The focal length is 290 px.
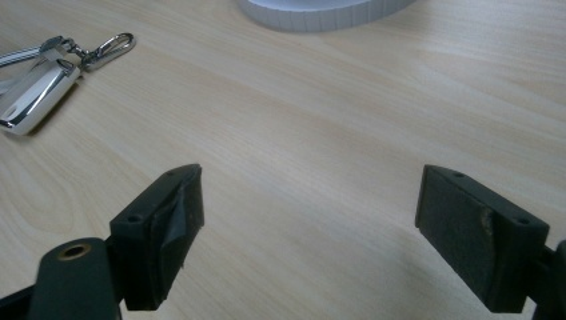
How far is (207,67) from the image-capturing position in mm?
205

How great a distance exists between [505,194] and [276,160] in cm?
10.4

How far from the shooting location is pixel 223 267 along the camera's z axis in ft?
0.435

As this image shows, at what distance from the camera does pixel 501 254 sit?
0.064 meters

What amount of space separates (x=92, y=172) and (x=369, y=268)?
0.553 feet

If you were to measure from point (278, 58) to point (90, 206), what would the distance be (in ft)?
0.481

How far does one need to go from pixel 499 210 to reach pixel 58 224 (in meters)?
0.205

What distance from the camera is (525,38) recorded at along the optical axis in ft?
0.522

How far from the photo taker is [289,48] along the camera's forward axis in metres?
0.196

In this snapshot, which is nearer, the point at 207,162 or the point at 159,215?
the point at 159,215

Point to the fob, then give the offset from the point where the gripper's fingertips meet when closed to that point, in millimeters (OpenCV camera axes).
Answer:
(34,94), offset (-190, -55, 98)

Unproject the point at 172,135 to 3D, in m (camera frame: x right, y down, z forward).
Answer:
(-0.068, -0.015, 0.180)

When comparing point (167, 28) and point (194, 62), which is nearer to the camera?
point (194, 62)

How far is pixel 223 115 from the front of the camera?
0.586 ft

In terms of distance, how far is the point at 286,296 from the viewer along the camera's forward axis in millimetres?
121

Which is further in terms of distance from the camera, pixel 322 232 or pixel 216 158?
pixel 216 158

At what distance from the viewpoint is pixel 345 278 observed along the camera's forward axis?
12.0 centimetres

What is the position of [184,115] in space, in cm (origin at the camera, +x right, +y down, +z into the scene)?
(-6.3, -2.9, 18.6)
